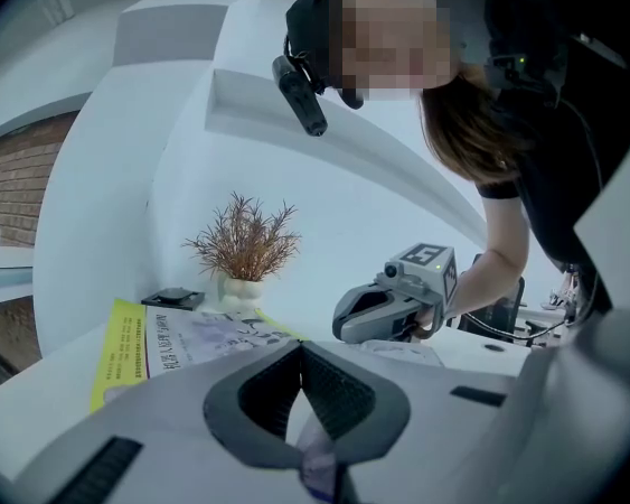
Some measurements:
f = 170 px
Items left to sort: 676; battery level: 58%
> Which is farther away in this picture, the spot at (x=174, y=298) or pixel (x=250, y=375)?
spot at (x=174, y=298)
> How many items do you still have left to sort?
There are 676 items left to sort.
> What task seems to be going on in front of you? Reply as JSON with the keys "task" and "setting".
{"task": "a person using hand-held grippers to handle items on a table", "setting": "white table in a room with pale walls"}
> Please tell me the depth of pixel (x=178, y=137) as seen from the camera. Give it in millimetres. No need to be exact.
308
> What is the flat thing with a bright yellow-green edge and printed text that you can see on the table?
A book or printed booklet
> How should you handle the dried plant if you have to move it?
Hold its pot gently, avoiding the brittle stems
